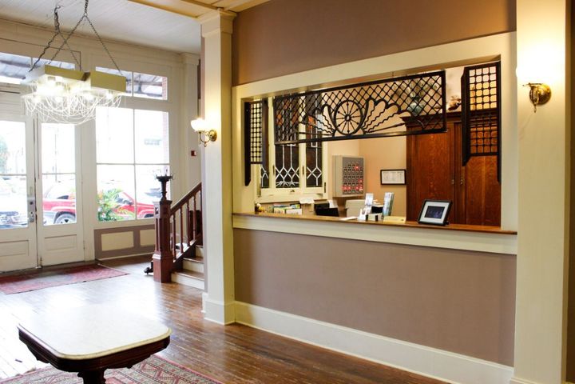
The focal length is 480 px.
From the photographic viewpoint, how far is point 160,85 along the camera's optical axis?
29.0 feet

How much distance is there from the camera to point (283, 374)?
3.49 metres

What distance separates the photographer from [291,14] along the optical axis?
4.21 m

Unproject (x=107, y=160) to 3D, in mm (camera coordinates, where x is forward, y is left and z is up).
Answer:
(8109, 3067, 537)

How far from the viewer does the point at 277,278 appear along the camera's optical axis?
4430 millimetres

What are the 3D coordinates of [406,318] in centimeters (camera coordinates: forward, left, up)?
(355, -88, -94)

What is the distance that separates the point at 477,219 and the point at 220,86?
318cm

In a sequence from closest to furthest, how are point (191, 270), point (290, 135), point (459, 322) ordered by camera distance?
point (459, 322) → point (290, 135) → point (191, 270)

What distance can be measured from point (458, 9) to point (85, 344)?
10.0 feet

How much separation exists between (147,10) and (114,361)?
555 cm

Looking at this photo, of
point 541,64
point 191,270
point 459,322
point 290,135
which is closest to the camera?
point 541,64

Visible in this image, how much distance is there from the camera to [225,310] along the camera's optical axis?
15.3 feet

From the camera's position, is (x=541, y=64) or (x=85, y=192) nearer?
(x=541, y=64)

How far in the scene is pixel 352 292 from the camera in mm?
3875

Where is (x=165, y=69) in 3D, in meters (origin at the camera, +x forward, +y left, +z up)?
(8.74, 2.24, 2.25)

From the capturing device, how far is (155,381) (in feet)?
11.2

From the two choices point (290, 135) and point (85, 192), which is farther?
point (85, 192)

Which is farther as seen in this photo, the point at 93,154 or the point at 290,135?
the point at 93,154

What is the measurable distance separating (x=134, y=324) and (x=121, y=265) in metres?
5.36

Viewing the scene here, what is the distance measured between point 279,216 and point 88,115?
488 centimetres

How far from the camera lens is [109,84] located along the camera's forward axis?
4379 millimetres

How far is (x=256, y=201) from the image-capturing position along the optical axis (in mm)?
5516

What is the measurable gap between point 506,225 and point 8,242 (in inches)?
269
